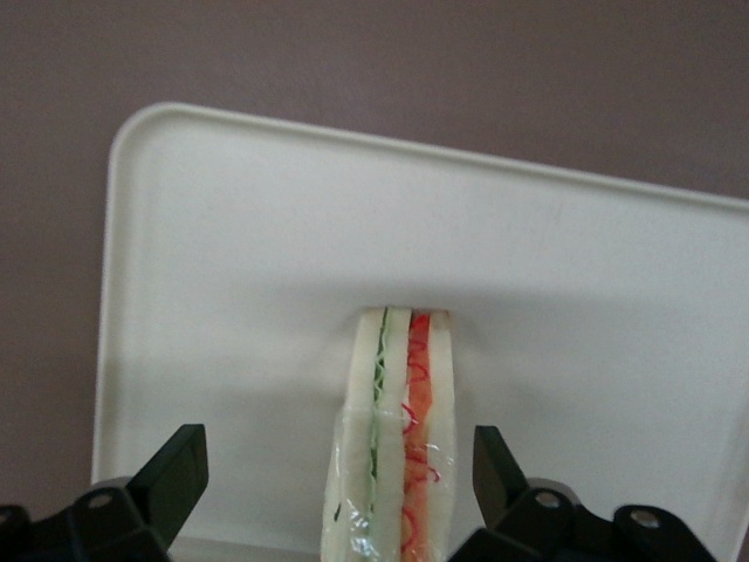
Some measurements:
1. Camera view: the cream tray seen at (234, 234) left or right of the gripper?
Left, I think.
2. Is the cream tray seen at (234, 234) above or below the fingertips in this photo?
In the photo, the cream tray seen at (234, 234) is above the fingertips.
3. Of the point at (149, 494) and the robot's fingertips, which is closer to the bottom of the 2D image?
The point at (149, 494) is nearer the bottom of the 2D image than the robot's fingertips.
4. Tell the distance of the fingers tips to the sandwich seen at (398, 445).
Something like 1.1 inches.
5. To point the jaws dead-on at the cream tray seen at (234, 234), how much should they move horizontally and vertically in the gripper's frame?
It's 2.5 inches left and 2.6 inches up in the gripper's frame.
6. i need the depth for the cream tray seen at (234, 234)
Approximately 9.5 inches.
